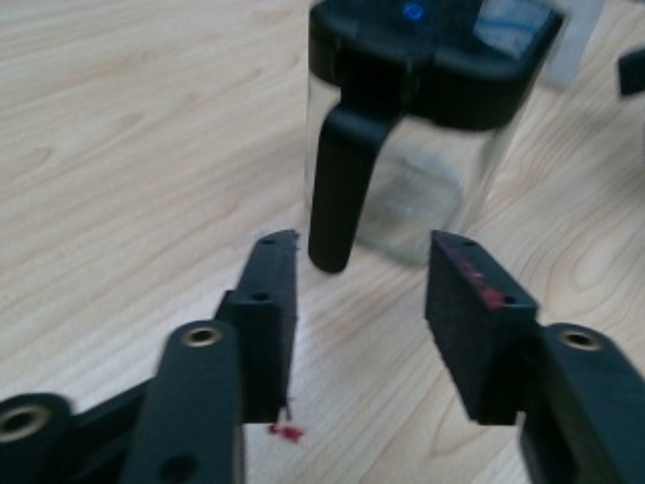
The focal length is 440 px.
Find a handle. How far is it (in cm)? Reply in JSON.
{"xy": [359, 124], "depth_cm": 12.6}
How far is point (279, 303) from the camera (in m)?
0.074
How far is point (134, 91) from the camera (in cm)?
25.9
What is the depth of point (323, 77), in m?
0.142
